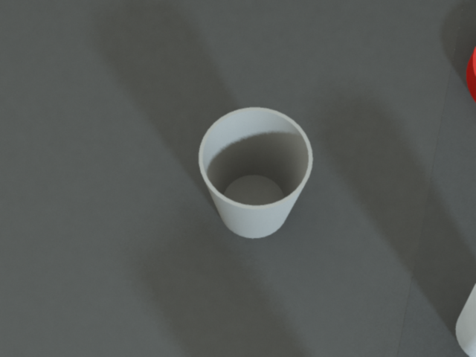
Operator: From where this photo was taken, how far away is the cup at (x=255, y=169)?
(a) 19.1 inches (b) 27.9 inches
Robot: (b) 27.9 inches
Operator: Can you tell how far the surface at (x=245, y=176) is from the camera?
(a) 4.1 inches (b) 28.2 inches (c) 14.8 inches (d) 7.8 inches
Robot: (b) 28.2 inches
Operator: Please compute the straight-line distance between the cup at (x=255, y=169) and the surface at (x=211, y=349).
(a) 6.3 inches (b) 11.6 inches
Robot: (a) 6.3 inches
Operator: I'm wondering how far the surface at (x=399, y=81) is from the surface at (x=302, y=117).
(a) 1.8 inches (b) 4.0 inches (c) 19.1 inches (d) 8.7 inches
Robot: (b) 4.0 inches
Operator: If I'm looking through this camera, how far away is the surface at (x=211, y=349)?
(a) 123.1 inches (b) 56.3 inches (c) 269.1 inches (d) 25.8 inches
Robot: (d) 25.8 inches
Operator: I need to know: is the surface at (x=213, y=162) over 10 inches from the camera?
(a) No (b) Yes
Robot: (b) Yes
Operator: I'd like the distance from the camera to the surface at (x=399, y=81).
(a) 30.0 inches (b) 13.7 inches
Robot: (a) 30.0 inches
